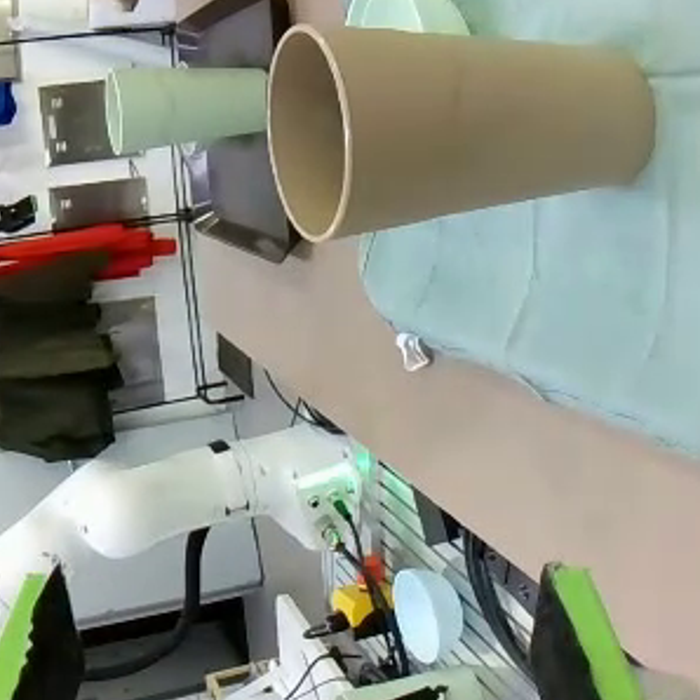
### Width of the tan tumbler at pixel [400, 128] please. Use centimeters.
6.9 centimeters, roughly.

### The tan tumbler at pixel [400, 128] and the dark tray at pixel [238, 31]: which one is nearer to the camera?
The closer one is the tan tumbler.

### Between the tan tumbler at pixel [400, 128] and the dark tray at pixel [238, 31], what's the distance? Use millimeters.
I'd say 655 millimeters.

